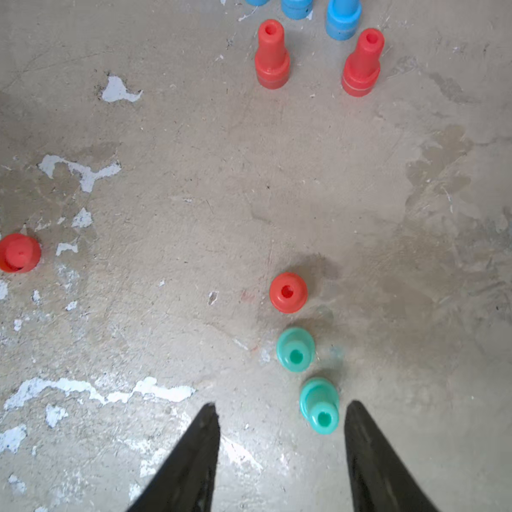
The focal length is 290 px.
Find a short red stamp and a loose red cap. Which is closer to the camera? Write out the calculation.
Short red stamp: at (287, 291), depth ≈ 17.8 cm
Loose red cap: at (18, 253), depth ≈ 20.6 cm
Comparison: 17.8 < 20.6
Answer: short red stamp
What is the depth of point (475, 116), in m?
0.224
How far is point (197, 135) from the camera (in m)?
0.221
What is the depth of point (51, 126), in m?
0.222
